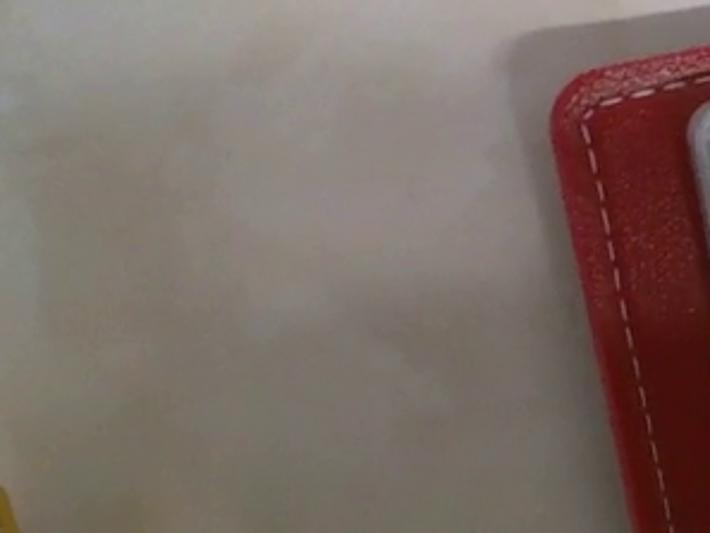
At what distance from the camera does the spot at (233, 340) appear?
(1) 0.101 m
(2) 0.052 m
1
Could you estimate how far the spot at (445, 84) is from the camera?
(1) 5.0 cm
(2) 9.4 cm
2
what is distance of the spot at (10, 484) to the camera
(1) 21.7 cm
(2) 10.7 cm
2
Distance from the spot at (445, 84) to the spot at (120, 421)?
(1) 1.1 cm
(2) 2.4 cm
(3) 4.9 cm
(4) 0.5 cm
3
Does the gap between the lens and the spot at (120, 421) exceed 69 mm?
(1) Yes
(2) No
1
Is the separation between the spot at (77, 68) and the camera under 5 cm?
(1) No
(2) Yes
1
